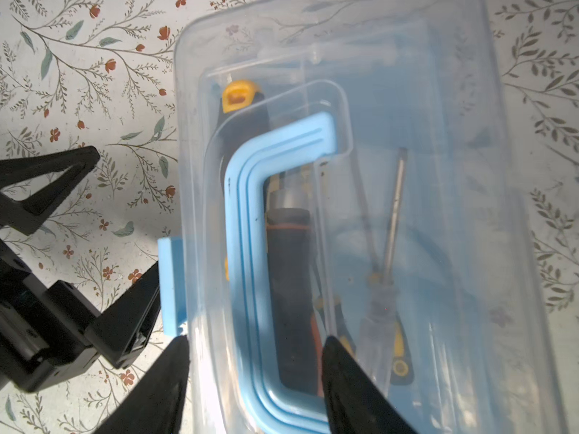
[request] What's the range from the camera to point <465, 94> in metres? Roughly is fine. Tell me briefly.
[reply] Depth: 0.23 meters.
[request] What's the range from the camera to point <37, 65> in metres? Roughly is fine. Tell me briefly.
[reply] Depth: 0.27 meters.
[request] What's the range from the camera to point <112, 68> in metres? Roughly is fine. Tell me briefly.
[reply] Depth: 0.26 meters.
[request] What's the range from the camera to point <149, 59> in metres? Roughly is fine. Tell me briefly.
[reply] Depth: 0.25 meters.
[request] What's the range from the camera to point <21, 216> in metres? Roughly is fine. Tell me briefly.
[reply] Depth: 0.15 meters.
